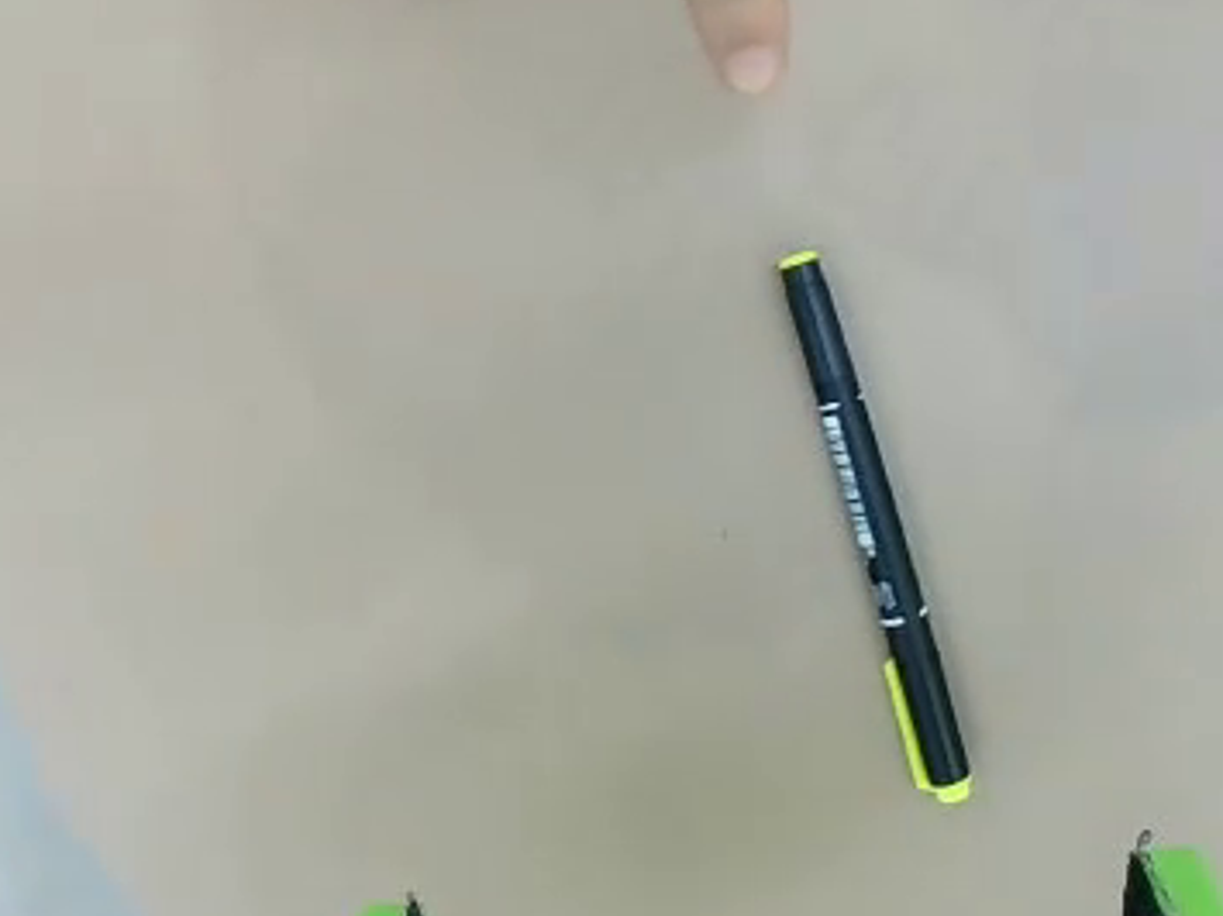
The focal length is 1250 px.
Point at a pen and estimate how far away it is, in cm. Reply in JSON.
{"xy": [911, 669], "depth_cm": 28.7}
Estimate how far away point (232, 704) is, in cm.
31.1
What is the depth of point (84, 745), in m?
0.318
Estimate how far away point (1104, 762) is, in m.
0.296
